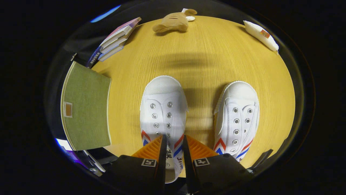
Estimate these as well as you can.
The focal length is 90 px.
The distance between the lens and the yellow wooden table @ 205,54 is 0.180 m.
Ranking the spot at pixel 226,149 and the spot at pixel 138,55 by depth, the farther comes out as the spot at pixel 138,55.
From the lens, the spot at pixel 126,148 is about 0.211 m away.
